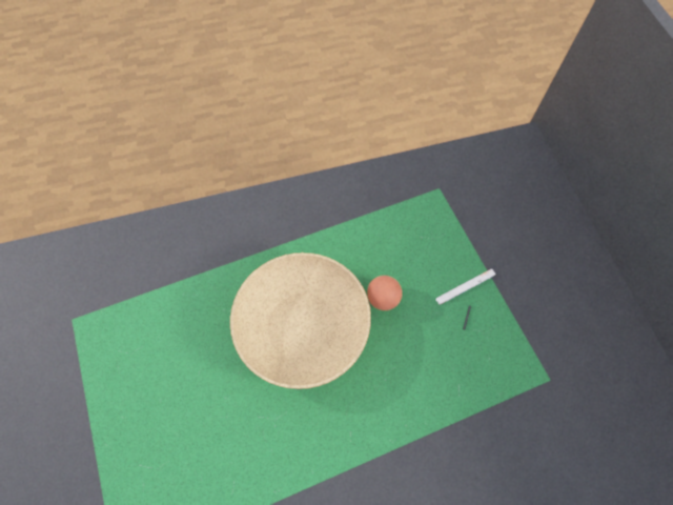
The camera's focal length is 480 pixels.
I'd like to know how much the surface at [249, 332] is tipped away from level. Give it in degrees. 37
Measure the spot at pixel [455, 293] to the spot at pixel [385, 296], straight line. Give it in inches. 5.3
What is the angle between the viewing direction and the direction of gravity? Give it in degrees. 25
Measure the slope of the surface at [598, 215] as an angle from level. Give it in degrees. 90
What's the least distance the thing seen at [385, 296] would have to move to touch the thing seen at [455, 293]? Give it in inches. 2.6
